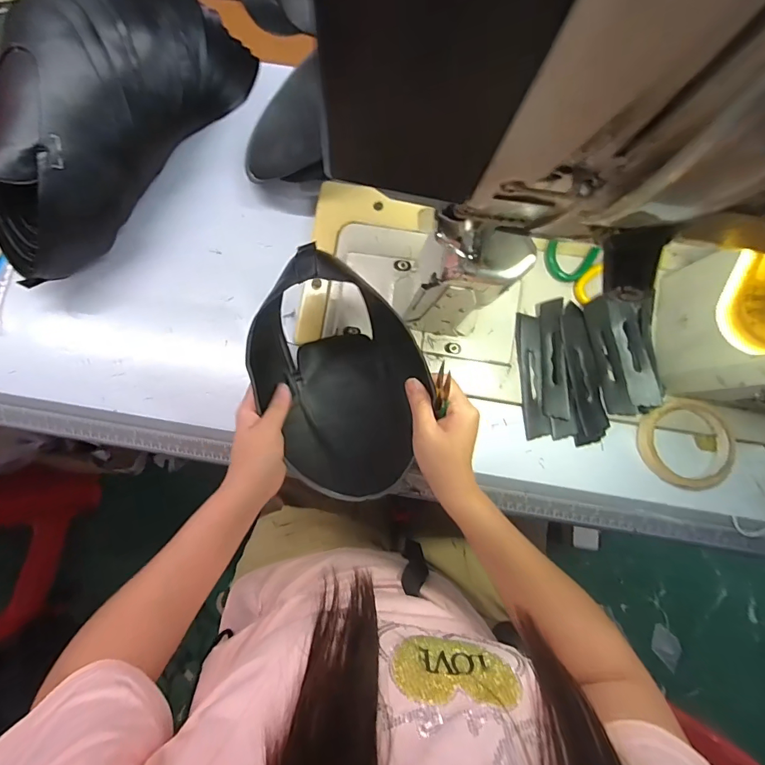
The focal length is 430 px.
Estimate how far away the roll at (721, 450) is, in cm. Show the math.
Endpoints: (635, 444), (736, 444)
Actual size ≈ 10.4 cm
Apparent size = 736 - 635 = 101 px
Depth = focal length · actual size / apparent size = 430 · 10.4 / 101 = 44.3 cm
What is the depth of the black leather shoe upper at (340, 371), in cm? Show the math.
Endpoints: (338, 258), (338, 499)
Actual size ≈ 23.1 cm
Apparent size = 499 - 258 = 241 px
Depth = focal length · actual size / apparent size = 430 · 23.1 / 241 = 41.2 cm
